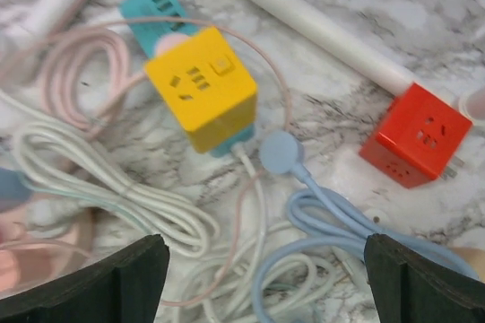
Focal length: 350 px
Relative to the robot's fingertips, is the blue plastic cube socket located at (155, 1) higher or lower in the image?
The blue plastic cube socket located at (155, 1) is higher in the image.
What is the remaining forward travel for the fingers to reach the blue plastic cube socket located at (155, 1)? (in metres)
Looks like 0.250 metres.
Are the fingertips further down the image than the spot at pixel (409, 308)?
No.
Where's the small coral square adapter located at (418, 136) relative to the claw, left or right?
Right!
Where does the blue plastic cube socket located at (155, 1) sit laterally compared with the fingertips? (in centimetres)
I'd say 10.2 centimetres left.
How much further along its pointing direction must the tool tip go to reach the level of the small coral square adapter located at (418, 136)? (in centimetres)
13.1 centimetres.
